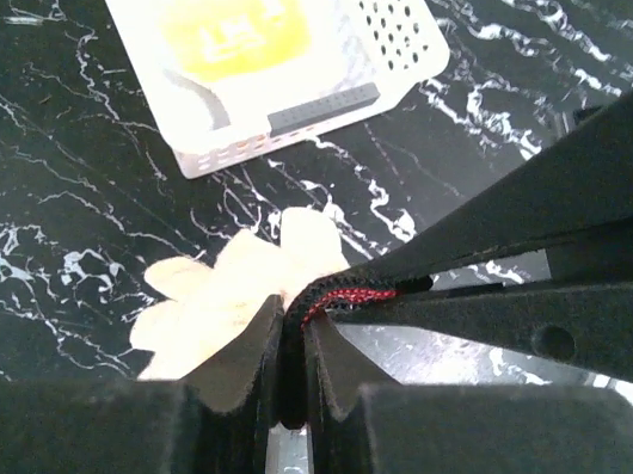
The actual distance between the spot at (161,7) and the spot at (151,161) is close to 13.0 centimeters.
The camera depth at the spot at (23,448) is 3.0 centimeters.
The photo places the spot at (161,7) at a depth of 37.9 centimeters.
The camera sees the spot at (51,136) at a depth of 34.9 centimeters.
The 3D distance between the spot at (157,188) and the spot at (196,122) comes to 6.2 centimeters.
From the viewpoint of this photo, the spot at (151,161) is 36.0 centimeters away.
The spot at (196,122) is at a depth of 37.1 centimeters.
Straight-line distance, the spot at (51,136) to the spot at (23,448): 37.9 centimeters.
